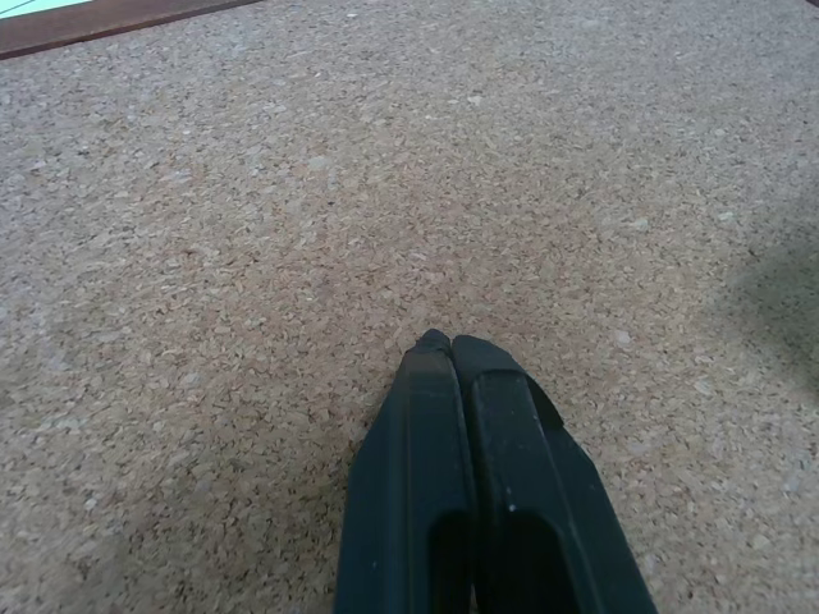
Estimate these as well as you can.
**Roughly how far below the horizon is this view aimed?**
59°

